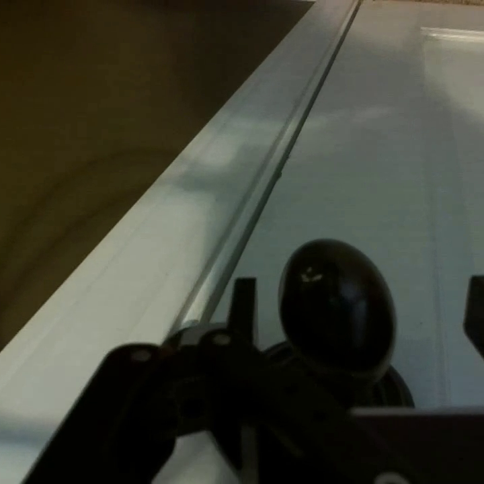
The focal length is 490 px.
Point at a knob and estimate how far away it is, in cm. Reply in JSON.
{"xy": [337, 310], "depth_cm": 14.9}
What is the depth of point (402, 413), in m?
0.098
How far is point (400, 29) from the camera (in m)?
0.720
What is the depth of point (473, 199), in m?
0.342
